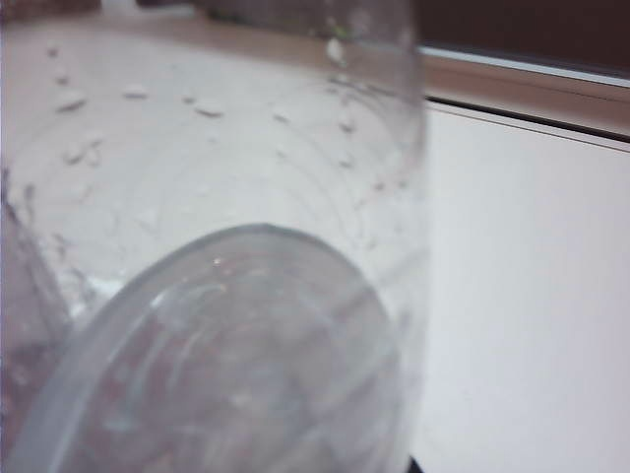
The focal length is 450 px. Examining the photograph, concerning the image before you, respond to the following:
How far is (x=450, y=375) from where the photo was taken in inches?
8.25

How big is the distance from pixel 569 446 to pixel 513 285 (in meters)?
0.092

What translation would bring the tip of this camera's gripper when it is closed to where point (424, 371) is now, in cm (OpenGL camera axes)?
(5.8, -2.7, -11.5)

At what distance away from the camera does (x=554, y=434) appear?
18.8cm

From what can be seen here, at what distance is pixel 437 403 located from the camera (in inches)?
7.83

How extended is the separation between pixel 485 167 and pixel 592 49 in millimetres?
228

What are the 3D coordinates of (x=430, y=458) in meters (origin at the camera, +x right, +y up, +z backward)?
(0.044, -0.090, -0.180)

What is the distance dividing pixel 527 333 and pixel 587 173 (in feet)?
0.600

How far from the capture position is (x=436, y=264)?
269 millimetres

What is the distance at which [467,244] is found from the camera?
0.283 metres

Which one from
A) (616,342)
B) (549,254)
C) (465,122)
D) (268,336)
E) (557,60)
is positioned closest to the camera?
(616,342)

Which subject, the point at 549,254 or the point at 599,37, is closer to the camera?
the point at 549,254

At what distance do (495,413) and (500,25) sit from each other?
1.459ft

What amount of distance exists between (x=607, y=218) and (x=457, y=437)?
0.201 m

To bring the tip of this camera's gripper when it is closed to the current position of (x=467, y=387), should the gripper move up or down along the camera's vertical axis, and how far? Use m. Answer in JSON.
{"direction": "down", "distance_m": 0.032}

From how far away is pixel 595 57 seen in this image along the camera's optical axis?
46.7 centimetres

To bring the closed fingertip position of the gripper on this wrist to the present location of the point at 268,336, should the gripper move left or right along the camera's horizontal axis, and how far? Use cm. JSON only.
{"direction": "left", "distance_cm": 2.8}

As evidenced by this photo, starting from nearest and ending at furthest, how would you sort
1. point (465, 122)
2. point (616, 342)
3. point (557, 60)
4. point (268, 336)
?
1. point (616, 342)
2. point (268, 336)
3. point (465, 122)
4. point (557, 60)

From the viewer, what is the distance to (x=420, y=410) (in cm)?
19.7

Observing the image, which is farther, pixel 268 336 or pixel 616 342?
pixel 268 336

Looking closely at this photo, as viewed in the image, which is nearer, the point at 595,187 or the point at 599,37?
the point at 595,187

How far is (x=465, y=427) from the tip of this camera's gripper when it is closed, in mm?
126

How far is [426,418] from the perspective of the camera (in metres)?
0.194

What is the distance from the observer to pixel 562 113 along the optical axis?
43.0 centimetres

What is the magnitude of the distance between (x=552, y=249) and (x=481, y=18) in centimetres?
33.4

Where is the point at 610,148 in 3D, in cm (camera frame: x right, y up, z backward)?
(24.4, 7.3, -37.8)

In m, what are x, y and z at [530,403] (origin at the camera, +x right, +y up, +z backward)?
(0.092, -0.074, -0.199)
